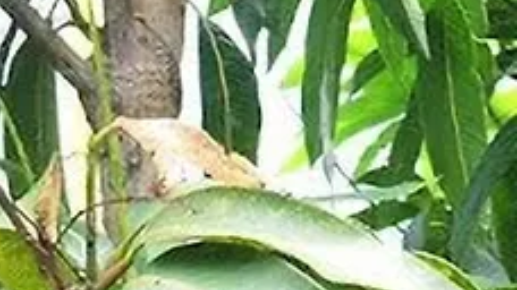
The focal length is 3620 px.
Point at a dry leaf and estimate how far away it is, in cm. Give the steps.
Pixel: (189, 155)
Edge pixels: (116, 125), (264, 184)
Size in pixels = sqrt((264 - 116)^2 + (184 - 125)^2) = 159 px
True size: about 7.5 cm
Distance from the camera = focal length * true size / size in pixels = 3620 * 7.5 / 159 = 170.8 cm
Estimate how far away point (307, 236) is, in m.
1.61
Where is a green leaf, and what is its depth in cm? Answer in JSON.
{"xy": [316, 248], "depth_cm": 160.3}
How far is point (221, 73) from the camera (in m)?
2.19
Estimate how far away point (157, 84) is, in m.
2.00
